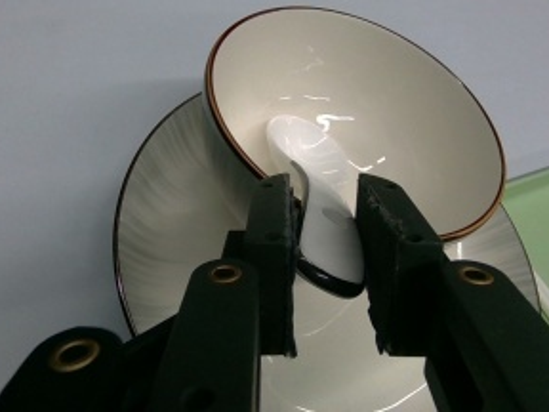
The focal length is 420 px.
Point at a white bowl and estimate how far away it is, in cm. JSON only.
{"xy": [309, 63], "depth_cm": 18.3}
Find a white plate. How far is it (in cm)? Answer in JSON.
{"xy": [176, 218], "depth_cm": 17.0}
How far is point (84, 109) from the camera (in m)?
0.201
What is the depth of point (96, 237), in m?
0.168
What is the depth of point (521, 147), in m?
0.300
